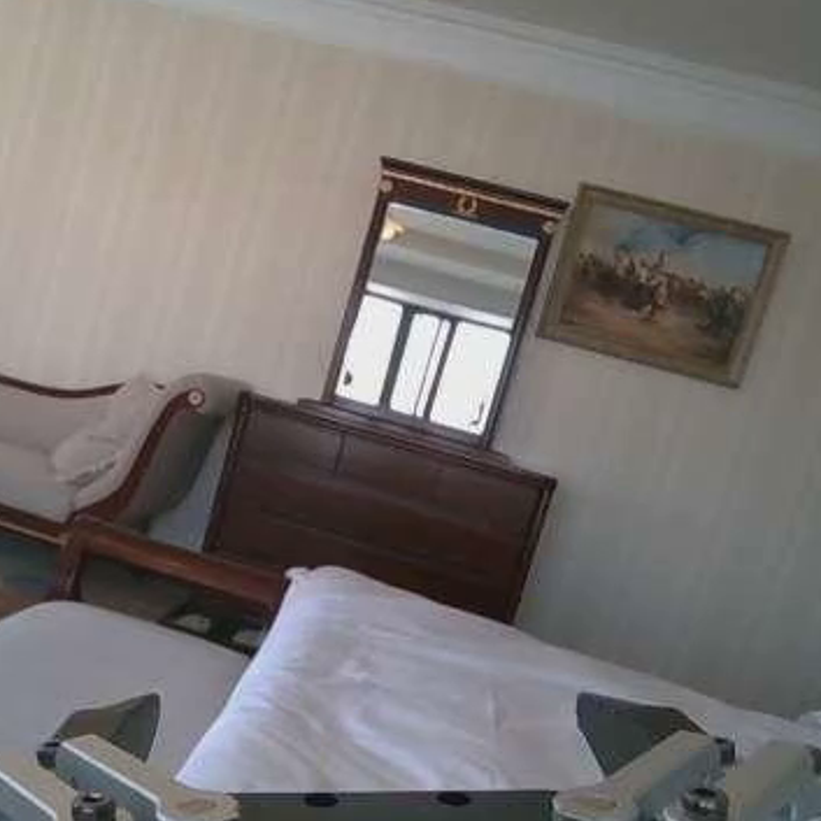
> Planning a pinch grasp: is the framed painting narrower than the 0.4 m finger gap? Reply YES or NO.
NO.
